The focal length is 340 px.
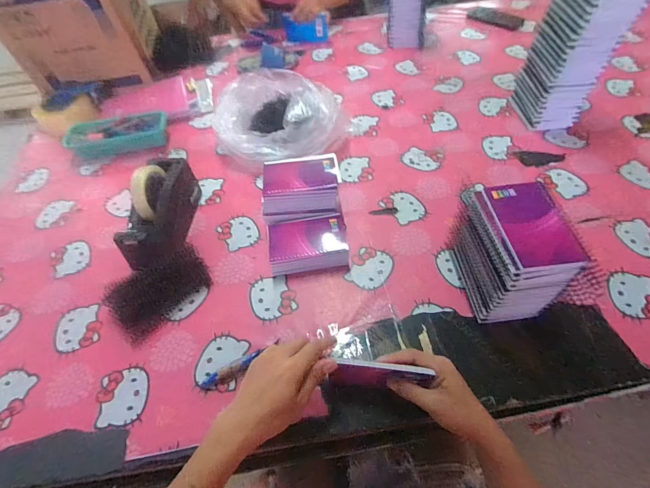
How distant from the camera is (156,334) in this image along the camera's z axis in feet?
1.787

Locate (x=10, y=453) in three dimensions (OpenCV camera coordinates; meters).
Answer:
(-0.427, 0.284, 0.464)

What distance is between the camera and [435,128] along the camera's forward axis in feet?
2.634

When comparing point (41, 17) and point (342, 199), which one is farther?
point (41, 17)

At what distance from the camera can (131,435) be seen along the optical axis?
0.461 metres

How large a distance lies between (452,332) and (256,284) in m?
0.326

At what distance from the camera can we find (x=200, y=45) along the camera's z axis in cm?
108.5

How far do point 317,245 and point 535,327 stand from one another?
0.353m

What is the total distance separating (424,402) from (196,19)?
2.391 meters

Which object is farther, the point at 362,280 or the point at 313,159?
the point at 313,159

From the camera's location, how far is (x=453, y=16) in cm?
114.2

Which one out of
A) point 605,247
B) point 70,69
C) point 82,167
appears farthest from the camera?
point 70,69

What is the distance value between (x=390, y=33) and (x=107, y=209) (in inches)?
36.39

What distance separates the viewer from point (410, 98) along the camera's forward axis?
88.4 centimetres

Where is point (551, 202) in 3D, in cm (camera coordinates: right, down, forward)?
(29.6, -5.4, 44.7)

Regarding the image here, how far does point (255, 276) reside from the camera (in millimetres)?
595

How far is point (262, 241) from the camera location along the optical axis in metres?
0.643

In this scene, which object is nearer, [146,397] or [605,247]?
[146,397]

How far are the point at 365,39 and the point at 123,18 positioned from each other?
0.677 m

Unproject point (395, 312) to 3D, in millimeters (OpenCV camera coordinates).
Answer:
(110, 107, 537)

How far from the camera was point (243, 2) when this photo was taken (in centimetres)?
102.2

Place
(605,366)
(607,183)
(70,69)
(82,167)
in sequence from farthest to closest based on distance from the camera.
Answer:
(70,69)
(82,167)
(607,183)
(605,366)

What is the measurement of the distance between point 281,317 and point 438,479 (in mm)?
374
